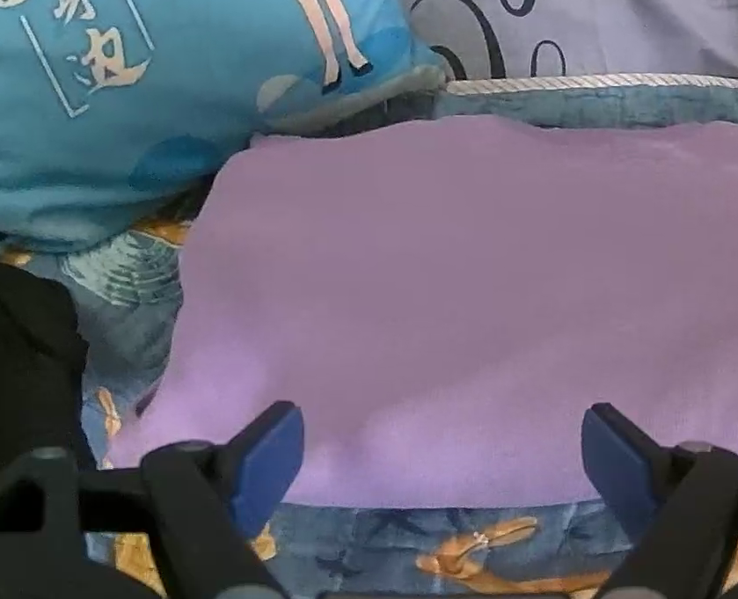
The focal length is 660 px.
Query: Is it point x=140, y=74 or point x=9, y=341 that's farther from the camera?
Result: point x=140, y=74
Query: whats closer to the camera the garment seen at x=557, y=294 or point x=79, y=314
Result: the garment seen at x=557, y=294
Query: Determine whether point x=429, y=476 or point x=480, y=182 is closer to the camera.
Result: point x=429, y=476
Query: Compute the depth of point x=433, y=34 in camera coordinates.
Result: 47.5 cm
